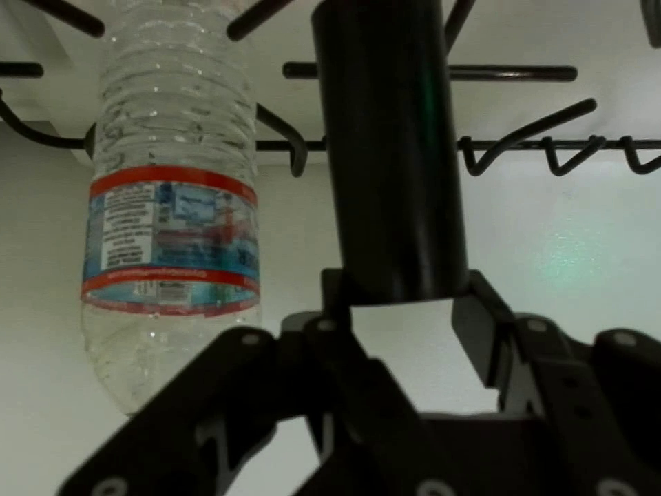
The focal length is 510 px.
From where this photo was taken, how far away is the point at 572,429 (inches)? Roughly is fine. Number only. 3
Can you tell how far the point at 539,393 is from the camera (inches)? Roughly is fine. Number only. 4
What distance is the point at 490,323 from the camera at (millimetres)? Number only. 137
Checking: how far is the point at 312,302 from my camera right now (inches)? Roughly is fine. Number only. 14
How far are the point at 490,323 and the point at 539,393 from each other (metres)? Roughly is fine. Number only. 0.04
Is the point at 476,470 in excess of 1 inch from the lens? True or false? True.
